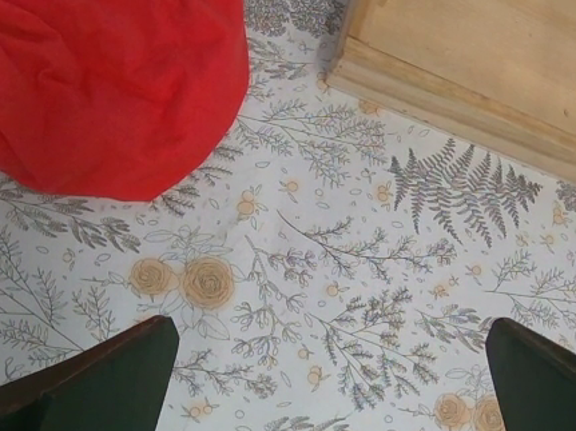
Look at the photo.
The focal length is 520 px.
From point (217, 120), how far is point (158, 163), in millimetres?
57 mm
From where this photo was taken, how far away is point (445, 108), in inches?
17.1 in
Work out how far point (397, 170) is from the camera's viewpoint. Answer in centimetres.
44.8 cm
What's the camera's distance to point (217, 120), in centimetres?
40.4 cm
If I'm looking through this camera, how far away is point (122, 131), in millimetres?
371 mm
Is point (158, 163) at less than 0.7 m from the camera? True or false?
true
